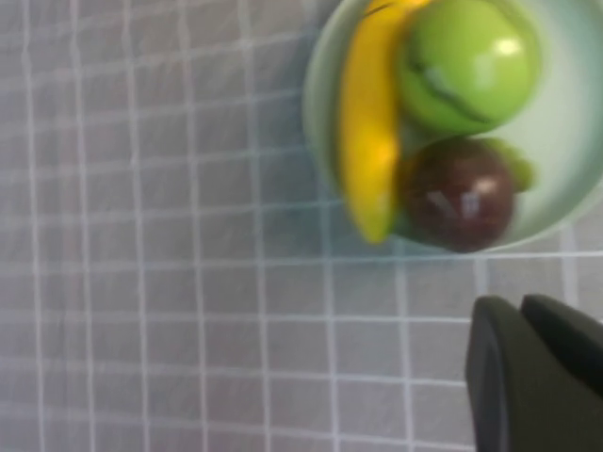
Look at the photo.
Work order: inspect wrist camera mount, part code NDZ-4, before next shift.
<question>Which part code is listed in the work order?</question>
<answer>NDZ-4</answer>
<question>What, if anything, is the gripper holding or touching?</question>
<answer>The gripper doesn't appear to be holding or touching anything.</answer>
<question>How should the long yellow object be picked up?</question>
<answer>Gently, around its middle, without squeezing</answer>
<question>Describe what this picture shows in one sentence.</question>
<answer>A pale round dish holding a yellow banana-like item, a round green item and a dark red round item sits on a gray surface with a white grid pattern, with dark gripper fingers at the lower right.</answer>
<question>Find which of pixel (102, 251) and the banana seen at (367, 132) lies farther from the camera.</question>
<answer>Pixel (102, 251)</answer>
